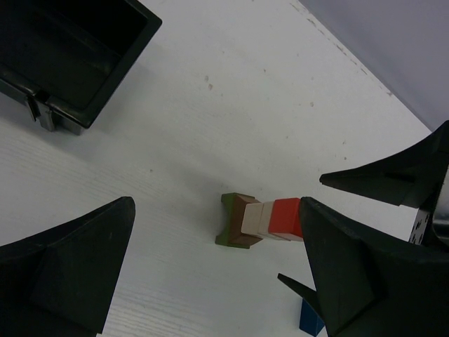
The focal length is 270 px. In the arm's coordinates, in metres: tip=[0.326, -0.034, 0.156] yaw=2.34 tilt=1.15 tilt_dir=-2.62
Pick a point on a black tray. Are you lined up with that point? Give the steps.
Black tray: at (98, 98)
Going straight down, the gripper lands at: (146, 226)
Gap right in the image ≈ -0.062 m
Gap up in the image ≈ 0.089 m
Image right, in the arm's axes = (cos(yaw), sin(yaw)) = (cos(2.34), sin(2.34)) = (-0.696, 0.718)
Image up, in the arm's axes = (-sin(yaw), cos(yaw)) = (-0.718, -0.696)
Move = gap right * image right + gap up * image up = -0.062 * (-0.696, 0.718) + 0.089 * (-0.718, -0.696) = (-0.021, -0.106) m
New position = tip + move = (0.326, -0.034) + (-0.021, -0.106) = (0.305, -0.140) m
Distance to move = sqrt((-0.021)^2 + (-0.106)^2) = 0.108 m
Lined up (within 0.02 m)? 0.108 >= 0.02, so no
